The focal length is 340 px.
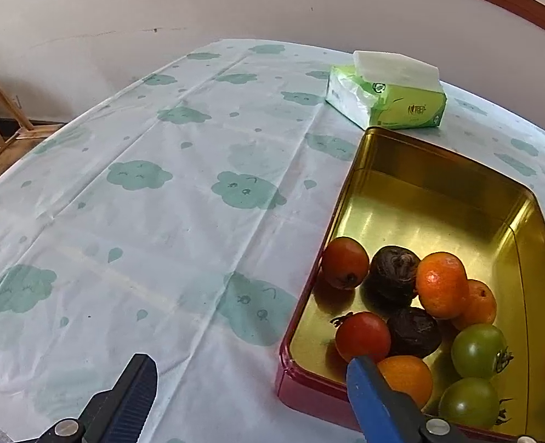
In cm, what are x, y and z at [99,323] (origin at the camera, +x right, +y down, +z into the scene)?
(-11.1, 6.3, 19.0)

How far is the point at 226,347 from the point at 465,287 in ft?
0.480

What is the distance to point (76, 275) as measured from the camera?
215mm

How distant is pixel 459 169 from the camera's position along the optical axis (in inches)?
10.98

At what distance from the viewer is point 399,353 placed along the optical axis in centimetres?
17.2

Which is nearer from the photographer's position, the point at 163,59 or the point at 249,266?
the point at 249,266

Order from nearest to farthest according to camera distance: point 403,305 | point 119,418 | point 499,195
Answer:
point 119,418 → point 403,305 → point 499,195

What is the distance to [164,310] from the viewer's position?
0.201 meters

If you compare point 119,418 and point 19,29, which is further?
point 19,29

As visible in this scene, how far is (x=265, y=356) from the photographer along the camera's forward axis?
0.603 ft

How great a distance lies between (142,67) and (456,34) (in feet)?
3.333

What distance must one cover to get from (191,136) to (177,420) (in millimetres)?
285

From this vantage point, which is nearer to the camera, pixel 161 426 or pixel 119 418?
pixel 119 418

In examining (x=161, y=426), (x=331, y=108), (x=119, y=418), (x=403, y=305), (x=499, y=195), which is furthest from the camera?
(x=331, y=108)

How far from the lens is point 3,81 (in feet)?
4.530

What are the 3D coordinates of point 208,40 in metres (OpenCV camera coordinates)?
(-0.189, -0.575, 0.939)

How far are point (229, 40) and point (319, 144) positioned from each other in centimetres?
47.1

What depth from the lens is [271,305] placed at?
0.209 metres

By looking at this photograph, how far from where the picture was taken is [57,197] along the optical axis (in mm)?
278

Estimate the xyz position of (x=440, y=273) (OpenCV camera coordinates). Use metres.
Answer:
(0.096, 0.027, 0.173)

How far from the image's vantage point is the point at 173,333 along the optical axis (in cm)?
19.0

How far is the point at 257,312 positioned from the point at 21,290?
7.15 inches

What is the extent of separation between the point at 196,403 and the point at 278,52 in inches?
24.44
